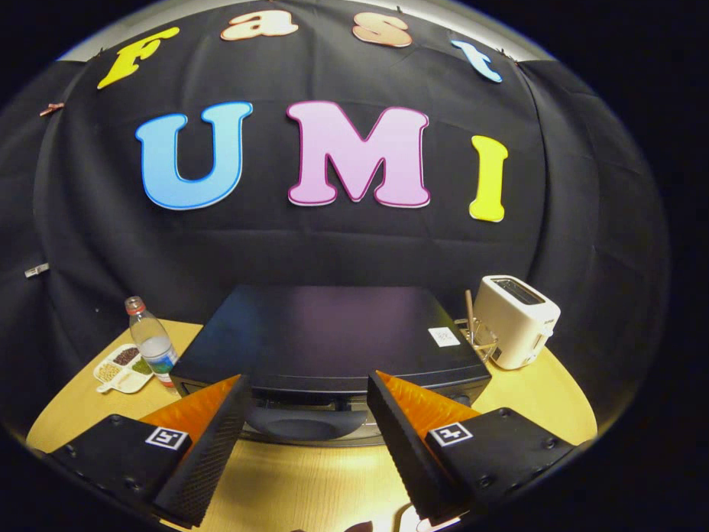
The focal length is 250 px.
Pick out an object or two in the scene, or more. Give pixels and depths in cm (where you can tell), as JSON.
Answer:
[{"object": "white toaster", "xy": [515, 319], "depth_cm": 41.9}, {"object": "toaster oven", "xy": [328, 340], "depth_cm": 25.8}, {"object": "table", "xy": [305, 485]}, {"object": "water bottle", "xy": [152, 342]}, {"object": "divided tray", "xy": [124, 368], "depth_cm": 30.4}]

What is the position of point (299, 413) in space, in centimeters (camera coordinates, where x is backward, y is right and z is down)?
(-16.0, -3.8, 13.3)

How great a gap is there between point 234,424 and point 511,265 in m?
0.94

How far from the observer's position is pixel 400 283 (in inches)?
27.25

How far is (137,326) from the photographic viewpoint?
0.801 feet

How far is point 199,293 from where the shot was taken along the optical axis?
582 mm

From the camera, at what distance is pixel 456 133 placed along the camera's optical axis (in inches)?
23.47

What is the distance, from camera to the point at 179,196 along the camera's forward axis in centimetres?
49.2

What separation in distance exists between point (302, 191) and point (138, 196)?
45.4 cm

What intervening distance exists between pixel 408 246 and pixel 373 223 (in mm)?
122

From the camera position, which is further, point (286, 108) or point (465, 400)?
point (286, 108)

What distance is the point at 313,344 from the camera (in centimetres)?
24.9

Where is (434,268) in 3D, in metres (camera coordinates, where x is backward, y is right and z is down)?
(-0.703, 0.233, 0.007)

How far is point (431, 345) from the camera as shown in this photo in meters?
0.25

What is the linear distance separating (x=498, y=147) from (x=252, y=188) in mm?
777

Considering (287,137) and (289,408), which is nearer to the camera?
(289,408)

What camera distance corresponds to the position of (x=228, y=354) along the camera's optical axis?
21.6 centimetres

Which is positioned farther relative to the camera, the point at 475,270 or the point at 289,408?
the point at 475,270
